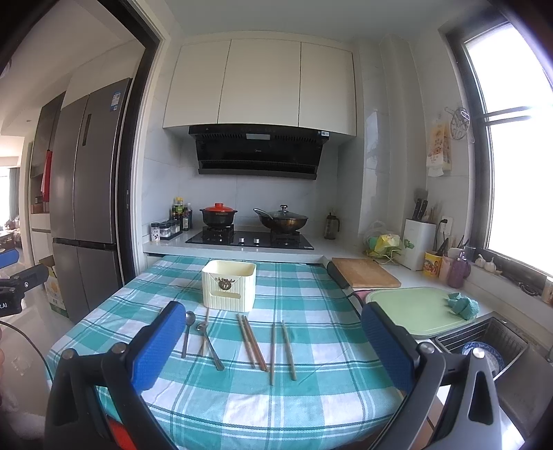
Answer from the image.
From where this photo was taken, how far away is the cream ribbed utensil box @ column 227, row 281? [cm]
Looks like 61.1 cm.

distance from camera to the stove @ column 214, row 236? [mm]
Estimated at 1316 mm.

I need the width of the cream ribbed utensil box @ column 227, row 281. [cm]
About 16.5 cm.

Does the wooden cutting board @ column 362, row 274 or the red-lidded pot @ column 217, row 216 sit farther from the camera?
The red-lidded pot, it's more distant.

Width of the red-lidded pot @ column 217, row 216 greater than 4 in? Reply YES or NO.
YES

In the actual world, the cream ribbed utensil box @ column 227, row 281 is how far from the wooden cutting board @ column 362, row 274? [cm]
I'd say 52.4 cm.

